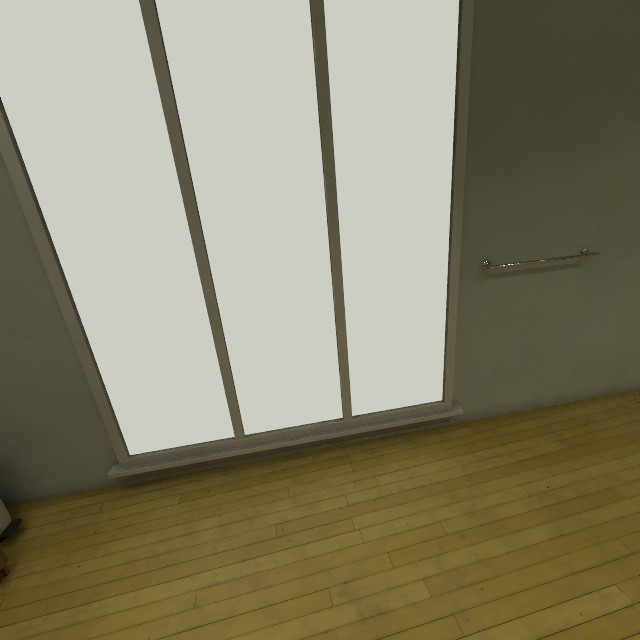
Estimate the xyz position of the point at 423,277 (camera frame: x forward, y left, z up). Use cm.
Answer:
(166.5, -52.4, 21.5)

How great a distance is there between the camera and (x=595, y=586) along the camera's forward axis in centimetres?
116.4

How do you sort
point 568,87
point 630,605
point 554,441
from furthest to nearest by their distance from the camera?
point 554,441 > point 568,87 > point 630,605

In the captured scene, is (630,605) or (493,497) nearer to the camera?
(630,605)

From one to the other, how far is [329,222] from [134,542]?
5.535ft

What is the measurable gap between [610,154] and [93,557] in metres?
3.054

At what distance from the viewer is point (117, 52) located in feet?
3.913

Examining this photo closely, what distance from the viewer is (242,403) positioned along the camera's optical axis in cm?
173.8

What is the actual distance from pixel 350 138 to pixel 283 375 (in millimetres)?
1158

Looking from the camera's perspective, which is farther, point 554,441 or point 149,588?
point 554,441

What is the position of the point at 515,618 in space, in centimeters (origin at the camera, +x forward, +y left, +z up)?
(109.9, -65.3, -99.8)

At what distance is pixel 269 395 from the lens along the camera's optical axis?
1.748 metres

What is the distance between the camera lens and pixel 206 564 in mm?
1360

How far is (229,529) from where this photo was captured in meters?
1.499

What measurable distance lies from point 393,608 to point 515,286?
1.570 m

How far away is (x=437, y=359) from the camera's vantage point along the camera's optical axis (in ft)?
6.034

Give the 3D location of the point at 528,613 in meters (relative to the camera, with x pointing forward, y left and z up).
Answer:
(1.109, -0.703, -0.989)

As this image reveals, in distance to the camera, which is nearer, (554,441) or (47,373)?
(47,373)

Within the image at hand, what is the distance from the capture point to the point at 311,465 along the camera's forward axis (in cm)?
181.7

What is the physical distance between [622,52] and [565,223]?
74.2cm

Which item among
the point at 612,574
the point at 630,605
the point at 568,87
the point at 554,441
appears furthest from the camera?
the point at 554,441

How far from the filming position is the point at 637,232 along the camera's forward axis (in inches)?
70.53

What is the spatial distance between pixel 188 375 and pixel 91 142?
1055mm
